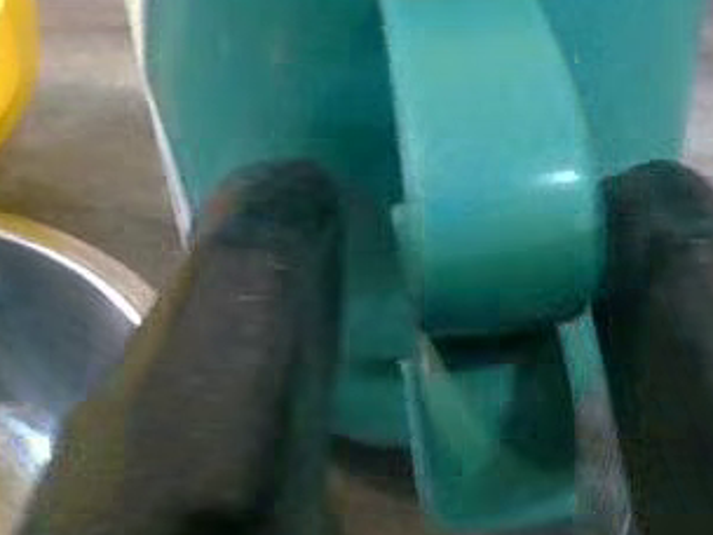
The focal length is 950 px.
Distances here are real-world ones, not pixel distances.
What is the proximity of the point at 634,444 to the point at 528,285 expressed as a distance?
0.02 metres

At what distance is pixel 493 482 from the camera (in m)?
0.10

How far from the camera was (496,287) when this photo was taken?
81mm

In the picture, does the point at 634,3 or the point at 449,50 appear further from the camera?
the point at 634,3

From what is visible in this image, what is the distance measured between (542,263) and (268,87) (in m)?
0.05

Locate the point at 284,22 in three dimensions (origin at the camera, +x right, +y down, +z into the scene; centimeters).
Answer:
(-0.8, -2.8, 10.5)

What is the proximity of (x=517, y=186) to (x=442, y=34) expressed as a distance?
0.061 ft

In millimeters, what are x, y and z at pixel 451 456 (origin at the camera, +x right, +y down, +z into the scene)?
(10, 18, 96)

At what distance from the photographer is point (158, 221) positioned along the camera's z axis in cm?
20.1

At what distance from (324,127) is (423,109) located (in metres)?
0.03

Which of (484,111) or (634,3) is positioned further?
(634,3)

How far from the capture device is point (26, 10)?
188mm

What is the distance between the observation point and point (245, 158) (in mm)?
124

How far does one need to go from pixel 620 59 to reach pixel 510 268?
4.6cm

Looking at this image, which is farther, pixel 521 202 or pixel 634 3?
pixel 634 3

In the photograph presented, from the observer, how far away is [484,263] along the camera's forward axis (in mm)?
79

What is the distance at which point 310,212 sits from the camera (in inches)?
3.57

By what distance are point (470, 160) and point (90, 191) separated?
0.489ft

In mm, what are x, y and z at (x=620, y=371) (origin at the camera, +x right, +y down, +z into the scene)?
(24, 9, 85)

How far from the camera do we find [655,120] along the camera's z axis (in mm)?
127

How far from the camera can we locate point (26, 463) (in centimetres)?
14.7
